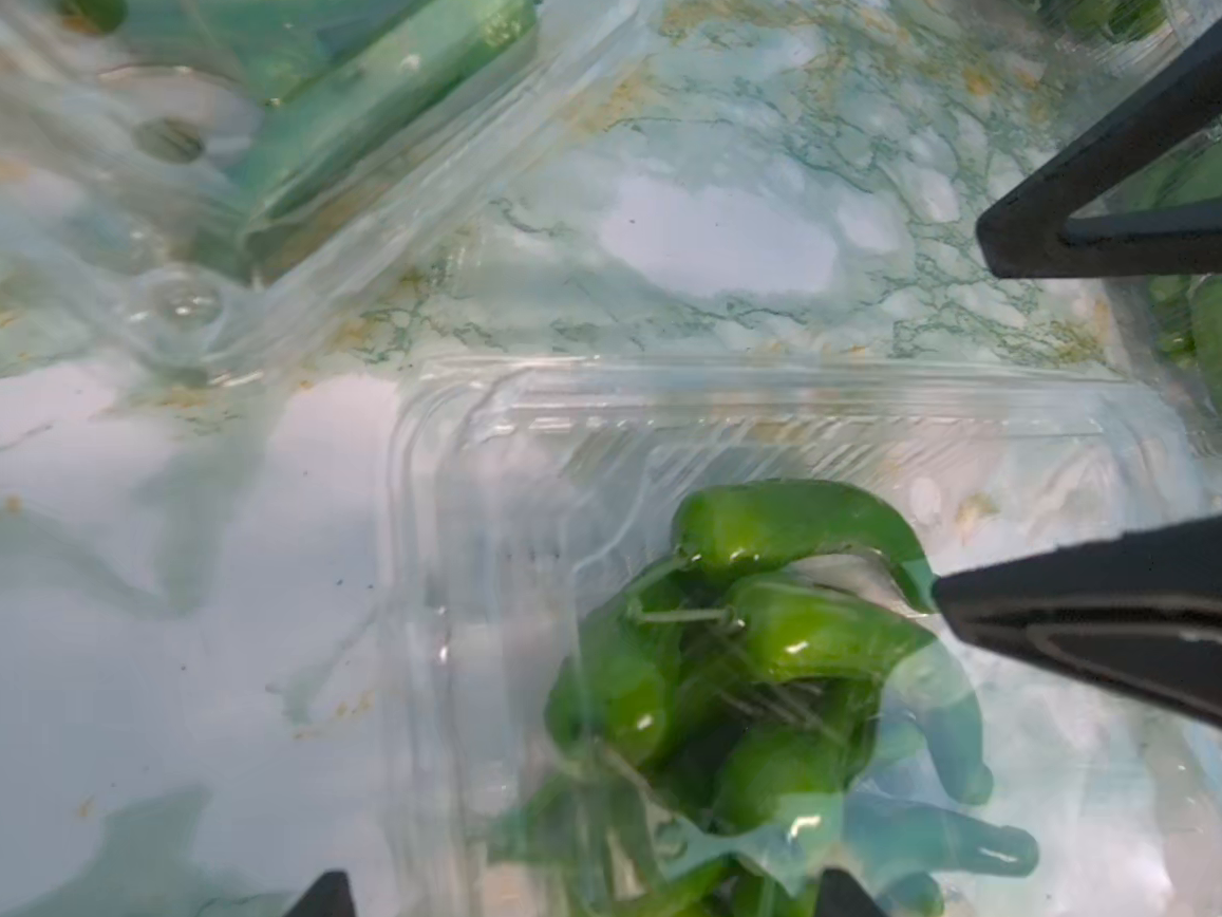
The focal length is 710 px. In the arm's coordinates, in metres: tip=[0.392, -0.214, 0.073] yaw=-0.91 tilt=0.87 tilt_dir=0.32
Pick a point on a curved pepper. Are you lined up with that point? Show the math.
Curved pepper: at (743, 530)
Where the gripper would land, going straight down: (460, 860)
Error right in the picture ~ 0.048 m
Error up in the picture ~ 0.062 m
Picture right, in the arm's axes = (cos(yaw), sin(yaw)) = (cos(-0.91), sin(-0.91)) = (0.614, -0.790)
Picture up, in the arm's axes = (-sin(yaw), cos(yaw)) = (0.790, 0.614)
Move = error right * picture right + error up * picture up = 0.048 * (0.614, -0.790) + 0.062 * (0.790, 0.614) = (0.078, 0.000) m
New position = tip + move = (0.392, -0.214) + (0.078, 0.000) = (0.470, -0.214) m
Distance to move = sqrt(0.078**2 + 0.000**2) = 0.078 m
Lined up (within 0.02 m)? 0.078 >= 0.02, so no
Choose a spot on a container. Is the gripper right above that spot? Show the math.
Container: at (193, 112)
Where the gripper would land, going straight down: (460, 860)
Error right in the picture ~ -0.074 m
Error up in the picture ~ 0.155 m
Picture right, in the arm's axes = (cos(yaw), sin(yaw)) = (cos(-0.91), sin(-0.91)) = (0.614, -0.790)
Picture up, in the arm's axes = (-sin(yaw), cos(yaw)) = (0.790, 0.614)
Move = error right * picture right + error up * picture up = -0.074 * (0.614, -0.790) + 0.155 * (0.790, 0.614) = (0.077, 0.154) m
New position = tip + move = (0.392, -0.214) + (0.077, 0.154) = (0.469, -0.060) m
Distance to move = sqrt(0.077**2 + 0.154**2) = 0.172 m
Lined up (within 0.02 m)? 0.172 >= 0.02, so no
